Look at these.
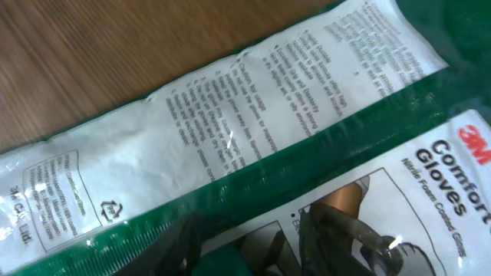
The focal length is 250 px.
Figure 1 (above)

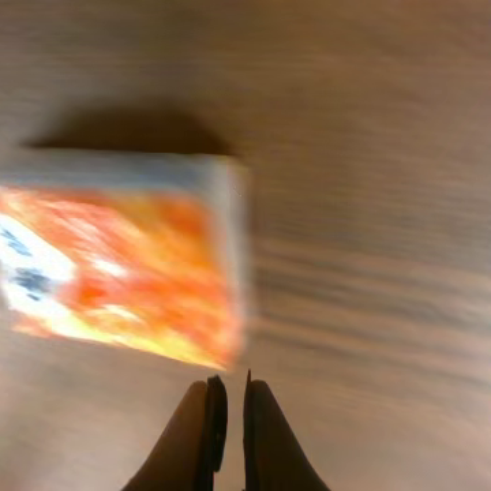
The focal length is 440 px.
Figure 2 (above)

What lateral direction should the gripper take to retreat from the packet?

Right

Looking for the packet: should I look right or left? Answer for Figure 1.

Left

